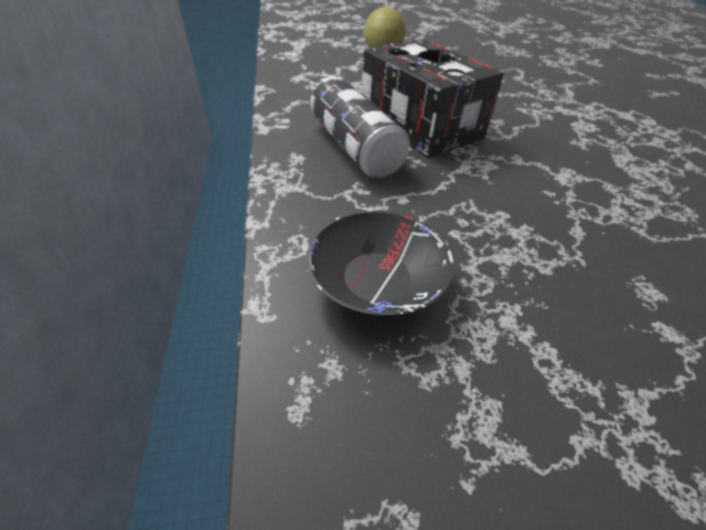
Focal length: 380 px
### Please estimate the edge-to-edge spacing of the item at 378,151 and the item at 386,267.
7.4 centimetres

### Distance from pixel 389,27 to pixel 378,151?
34.4 centimetres

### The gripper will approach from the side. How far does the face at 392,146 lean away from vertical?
0°

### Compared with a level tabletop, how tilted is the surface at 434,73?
0°

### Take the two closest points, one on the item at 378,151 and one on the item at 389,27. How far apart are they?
21.0 centimetres

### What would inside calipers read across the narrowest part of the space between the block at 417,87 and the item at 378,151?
1.9 centimetres

